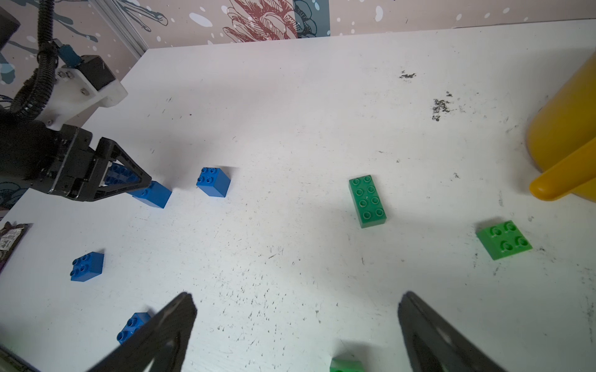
> What depth does the camera see the white table at (290, 96) at? I need it in centimeters.
44.0 cm
> Quick one: depth of the green oblong studded brick at (366, 201)? I need it in centimeters.
28.1 cm
> Check if the spot at (104, 215) is closer to camera than the spot at (316, 48).
yes
> Does the gap between the lens and the spot at (298, 168) exceed 57 cm?
no
> What's the camera's distance to the spot at (341, 247)? I need it in centimeters.
28.0 cm
> Can you tell how far the spot at (226, 358) is from the camera? I need it in centimeters.
24.8 cm
> distance from camera to the spot at (104, 142)? I need it in centimeters.
23.1 cm
> Compute the depth of the spot at (82, 139) in camera coordinates. I need it in centimeters.
21.0 cm
